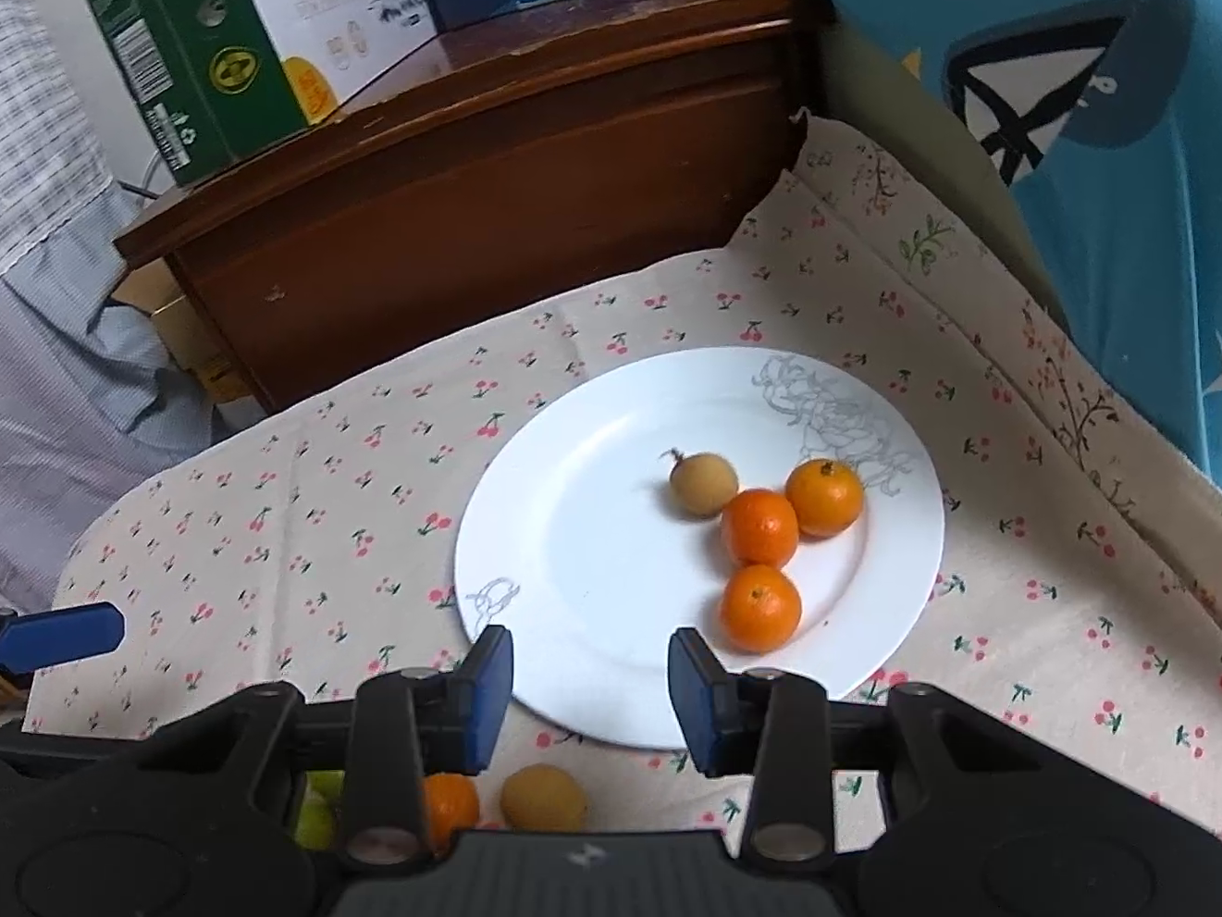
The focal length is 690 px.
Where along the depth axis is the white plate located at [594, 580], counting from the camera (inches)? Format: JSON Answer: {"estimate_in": 11}
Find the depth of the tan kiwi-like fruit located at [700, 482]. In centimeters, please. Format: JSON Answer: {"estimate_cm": 27}
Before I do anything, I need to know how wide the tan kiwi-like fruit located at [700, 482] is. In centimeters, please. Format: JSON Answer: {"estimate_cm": 3}
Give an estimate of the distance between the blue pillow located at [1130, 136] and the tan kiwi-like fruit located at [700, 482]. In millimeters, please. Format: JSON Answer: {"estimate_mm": 205}
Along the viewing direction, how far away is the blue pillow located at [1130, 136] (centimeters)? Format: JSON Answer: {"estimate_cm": 13}
